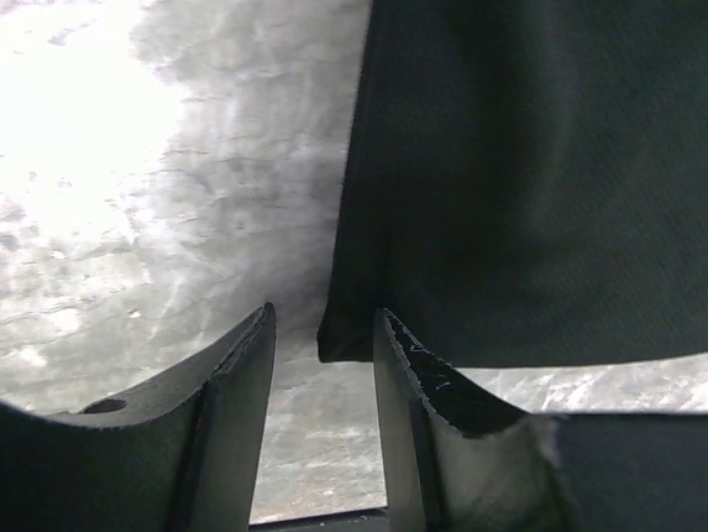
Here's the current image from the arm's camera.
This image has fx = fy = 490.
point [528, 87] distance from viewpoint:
11.9cm
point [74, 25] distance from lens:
10.1cm
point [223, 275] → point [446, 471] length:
10.5cm
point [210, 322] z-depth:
14.9cm
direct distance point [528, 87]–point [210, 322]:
11.1cm
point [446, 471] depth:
4.9cm
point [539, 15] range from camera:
11.2cm
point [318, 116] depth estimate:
12.2cm
